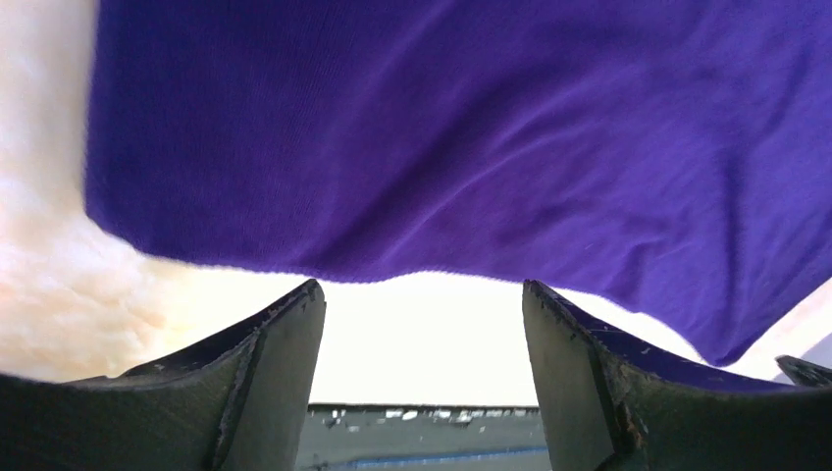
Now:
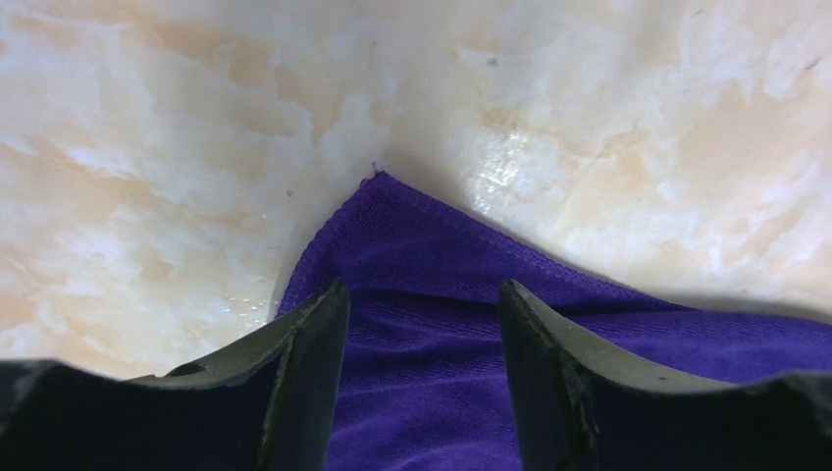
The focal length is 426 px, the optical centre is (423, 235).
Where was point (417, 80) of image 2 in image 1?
out of view
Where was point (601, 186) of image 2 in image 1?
out of view
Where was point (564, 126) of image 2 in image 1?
out of view
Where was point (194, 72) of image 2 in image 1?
out of view
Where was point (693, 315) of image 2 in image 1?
out of view
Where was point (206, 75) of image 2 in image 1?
out of view
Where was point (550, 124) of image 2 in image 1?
out of view
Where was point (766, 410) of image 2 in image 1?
on the gripper
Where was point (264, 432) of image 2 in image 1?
on the gripper
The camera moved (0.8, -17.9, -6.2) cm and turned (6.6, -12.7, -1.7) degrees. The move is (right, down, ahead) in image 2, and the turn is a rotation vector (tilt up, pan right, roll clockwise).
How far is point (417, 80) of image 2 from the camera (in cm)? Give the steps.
Same point in image 1: out of view, so can't triangulate
Estimated depth ≈ 12.9 cm
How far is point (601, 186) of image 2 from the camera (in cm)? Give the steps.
Same point in image 1: out of view, so can't triangulate
Estimated depth ≈ 15.8 cm
